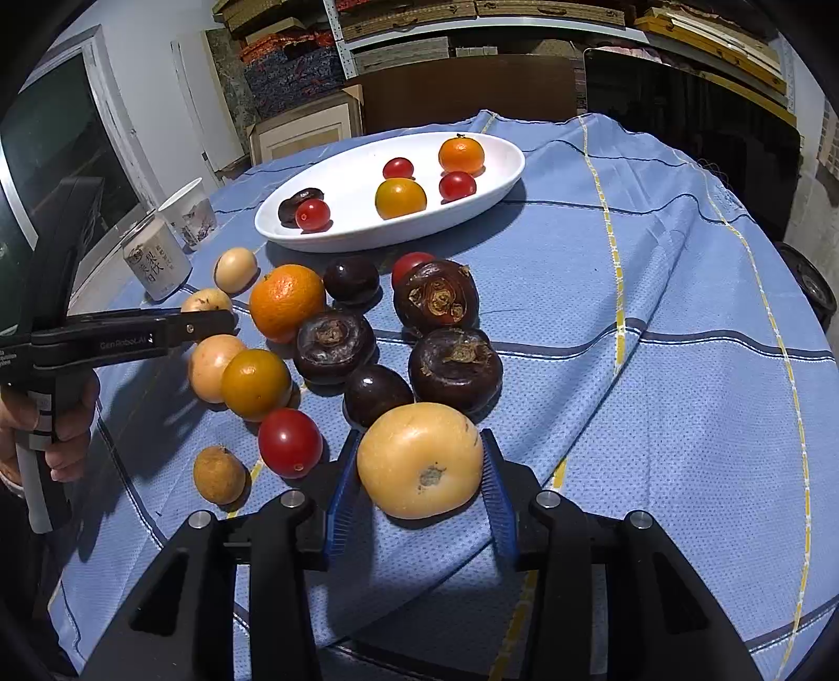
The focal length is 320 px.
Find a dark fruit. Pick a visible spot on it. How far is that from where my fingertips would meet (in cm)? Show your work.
Where the fingertips would meet: at (424, 446), depth ≈ 12.9 cm
Dark fruit: at (455, 367), depth ≈ 13.0 cm
Ahead = object depth − fingertip depth = 13.0 − 12.9 = 0.1 cm
Right of the fingertips ≈ 1.3 cm
Down from the fingertips ≈ -3.2 cm
Distance = √(ahead² + right² + down²) = √(0.1² + 1.3² + (-3.2)²) = 3.5 cm
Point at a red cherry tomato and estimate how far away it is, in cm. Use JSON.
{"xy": [289, 438], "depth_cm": 11.9}
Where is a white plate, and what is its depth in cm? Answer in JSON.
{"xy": [347, 178], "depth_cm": 33.4}
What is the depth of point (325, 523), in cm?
6.8
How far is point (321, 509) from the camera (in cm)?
7.3
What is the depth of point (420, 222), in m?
0.189
